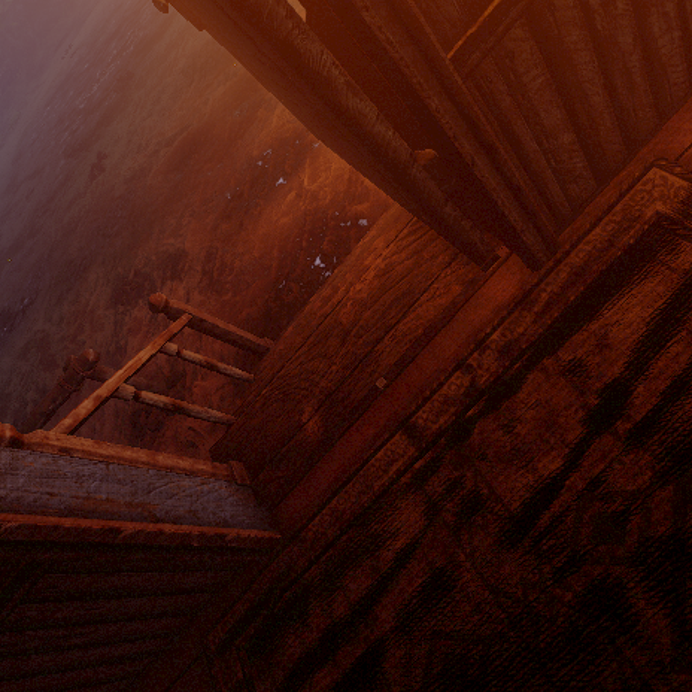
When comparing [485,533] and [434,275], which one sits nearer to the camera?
[485,533]

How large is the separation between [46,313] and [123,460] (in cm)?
743

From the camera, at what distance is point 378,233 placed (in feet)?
9.99

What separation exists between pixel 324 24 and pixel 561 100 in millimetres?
724

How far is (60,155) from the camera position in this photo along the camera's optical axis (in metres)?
11.7

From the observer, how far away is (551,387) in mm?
1550

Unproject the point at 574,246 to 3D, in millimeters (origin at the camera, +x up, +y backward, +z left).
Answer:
(362, -1656, -832)

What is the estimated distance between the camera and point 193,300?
5.24 meters

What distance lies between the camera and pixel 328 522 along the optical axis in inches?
76.9

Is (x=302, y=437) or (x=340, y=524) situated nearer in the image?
(x=340, y=524)

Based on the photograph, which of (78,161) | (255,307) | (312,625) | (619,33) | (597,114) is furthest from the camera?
(78,161)

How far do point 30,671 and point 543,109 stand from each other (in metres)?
2.62

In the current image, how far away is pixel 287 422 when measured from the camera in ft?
7.38

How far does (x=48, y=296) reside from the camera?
27.3 ft

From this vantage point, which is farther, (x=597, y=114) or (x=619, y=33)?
(x=597, y=114)

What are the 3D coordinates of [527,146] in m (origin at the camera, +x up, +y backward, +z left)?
(0.61, -1.38, -0.55)

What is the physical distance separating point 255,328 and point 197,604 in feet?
8.31

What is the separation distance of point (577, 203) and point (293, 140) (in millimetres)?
4108

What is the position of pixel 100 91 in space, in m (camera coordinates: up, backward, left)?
(6.20, -11.62, 5.91)

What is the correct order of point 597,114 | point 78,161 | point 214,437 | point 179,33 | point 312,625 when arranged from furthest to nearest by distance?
point 78,161 → point 179,33 → point 214,437 → point 312,625 → point 597,114

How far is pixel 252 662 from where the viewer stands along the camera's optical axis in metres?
1.96

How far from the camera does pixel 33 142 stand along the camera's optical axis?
14623 millimetres

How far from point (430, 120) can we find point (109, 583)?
185cm
